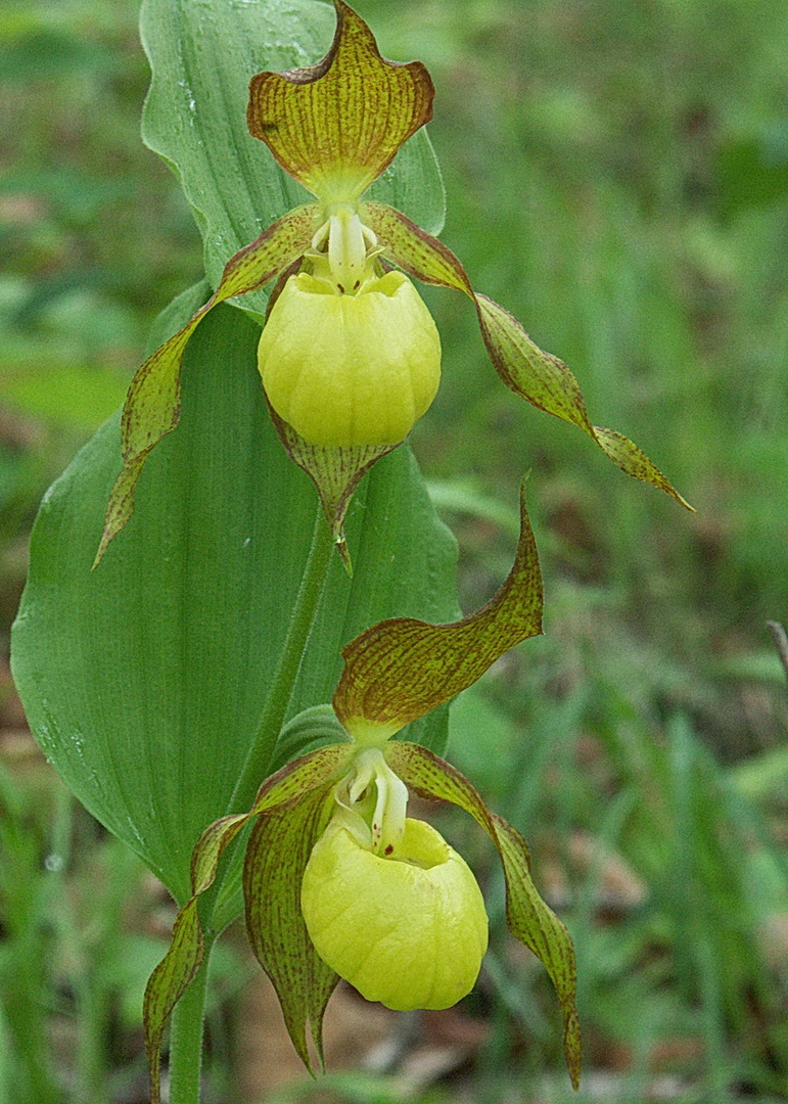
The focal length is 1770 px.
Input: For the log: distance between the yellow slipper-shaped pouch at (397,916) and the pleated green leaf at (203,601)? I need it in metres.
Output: 0.074
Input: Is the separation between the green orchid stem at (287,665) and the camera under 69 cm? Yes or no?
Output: yes
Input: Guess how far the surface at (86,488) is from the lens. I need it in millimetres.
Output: 324
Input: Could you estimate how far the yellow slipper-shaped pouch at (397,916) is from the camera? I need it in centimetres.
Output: 28.5
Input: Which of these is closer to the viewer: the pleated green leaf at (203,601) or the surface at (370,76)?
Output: surface at (370,76)
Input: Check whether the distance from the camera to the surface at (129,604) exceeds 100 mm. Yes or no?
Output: yes
